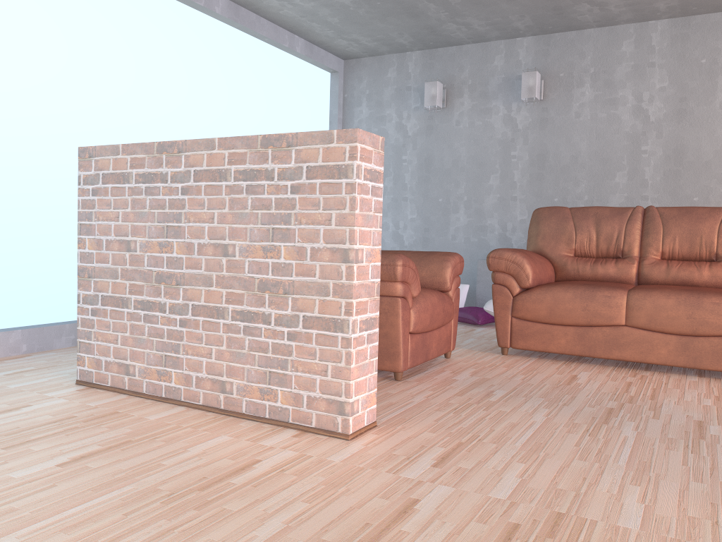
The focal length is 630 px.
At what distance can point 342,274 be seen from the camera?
213 cm

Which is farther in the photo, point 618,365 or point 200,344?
point 618,365

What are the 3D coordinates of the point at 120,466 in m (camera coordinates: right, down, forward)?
(-0.71, 0.57, 1.84)

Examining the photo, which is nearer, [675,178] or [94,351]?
[94,351]

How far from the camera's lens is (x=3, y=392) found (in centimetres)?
263

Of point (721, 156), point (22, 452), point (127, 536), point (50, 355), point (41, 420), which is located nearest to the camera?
point (127, 536)

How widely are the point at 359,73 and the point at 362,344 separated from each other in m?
4.58

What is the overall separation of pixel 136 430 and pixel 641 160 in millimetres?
4384

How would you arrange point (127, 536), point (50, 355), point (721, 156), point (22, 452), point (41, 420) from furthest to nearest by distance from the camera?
point (721, 156), point (50, 355), point (41, 420), point (22, 452), point (127, 536)

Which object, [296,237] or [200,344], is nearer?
[296,237]

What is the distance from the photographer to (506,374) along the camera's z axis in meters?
3.28

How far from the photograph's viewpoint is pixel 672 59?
487cm

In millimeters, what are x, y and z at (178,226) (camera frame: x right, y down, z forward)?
(-725, -175, 2487)

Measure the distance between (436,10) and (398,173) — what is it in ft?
5.32

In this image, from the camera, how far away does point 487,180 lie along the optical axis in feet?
18.4

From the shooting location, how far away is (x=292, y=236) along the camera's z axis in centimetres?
223

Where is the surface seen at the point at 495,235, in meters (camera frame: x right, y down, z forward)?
(1.20, -0.32, 5.59)

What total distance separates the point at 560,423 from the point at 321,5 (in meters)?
3.71

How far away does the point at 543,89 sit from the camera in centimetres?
534

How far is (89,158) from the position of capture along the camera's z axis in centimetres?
273

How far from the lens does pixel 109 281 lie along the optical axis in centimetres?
269

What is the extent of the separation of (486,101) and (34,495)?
491cm

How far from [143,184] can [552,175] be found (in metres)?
3.78
